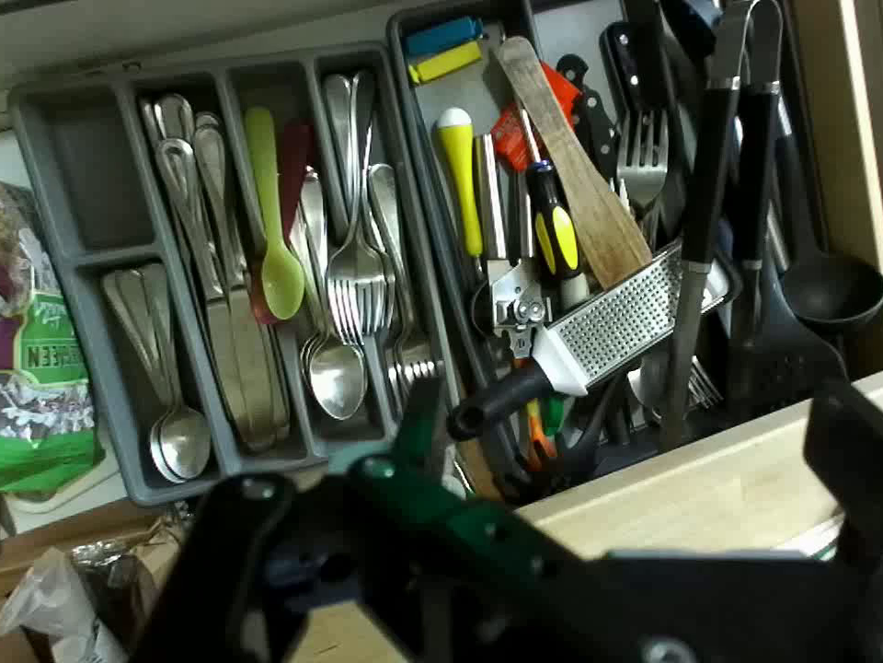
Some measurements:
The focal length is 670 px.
[INFO] range the dark grey utensil holder at pixel (90, 175) to the grater at pixel (619, 317): 16.4in
[INFO] true width of the grater at pixel (619, 317): 2.4in
[INFO] the yellow-green spoon at pixel (280, 277) distance from lens: 20.3in
